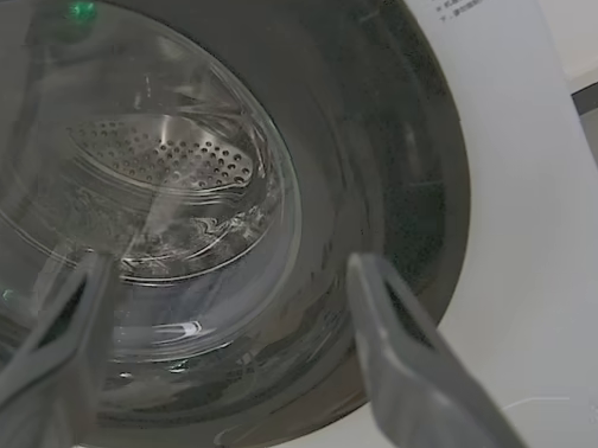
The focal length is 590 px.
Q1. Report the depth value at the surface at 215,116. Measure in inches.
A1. The picture puts the surface at 215,116 at a depth of 16.5 inches.

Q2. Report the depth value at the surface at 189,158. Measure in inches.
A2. The picture puts the surface at 189,158 at a depth of 17.7 inches.

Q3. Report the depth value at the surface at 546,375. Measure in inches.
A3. The picture puts the surface at 546,375 at a depth of 20.1 inches.

